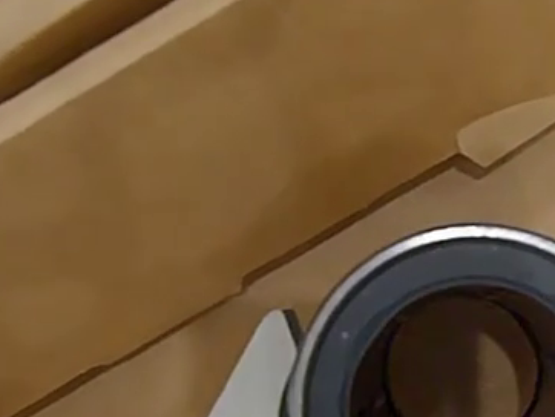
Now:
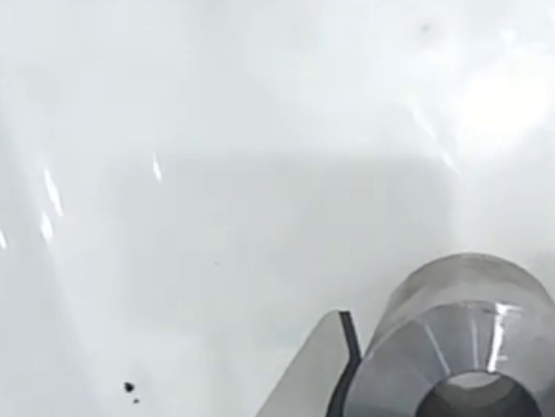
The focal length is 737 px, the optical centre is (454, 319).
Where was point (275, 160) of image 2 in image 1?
out of view
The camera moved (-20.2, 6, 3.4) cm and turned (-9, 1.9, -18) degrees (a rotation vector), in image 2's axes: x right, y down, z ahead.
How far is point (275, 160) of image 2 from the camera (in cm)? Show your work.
In image 1: out of view, so can't triangulate
Depth by eye ≈ 14.7 cm
